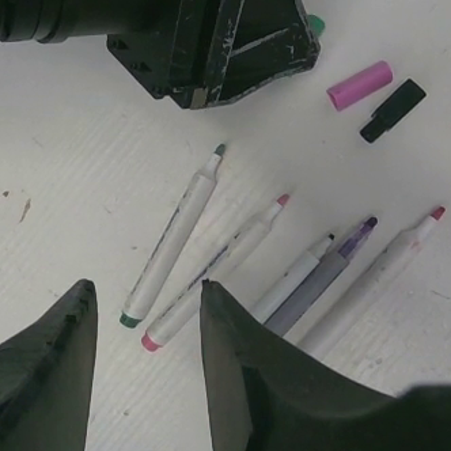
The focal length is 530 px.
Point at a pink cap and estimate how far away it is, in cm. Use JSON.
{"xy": [367, 82], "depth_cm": 26.2}
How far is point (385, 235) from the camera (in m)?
0.268
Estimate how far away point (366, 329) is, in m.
0.270
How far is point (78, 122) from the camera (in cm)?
30.8
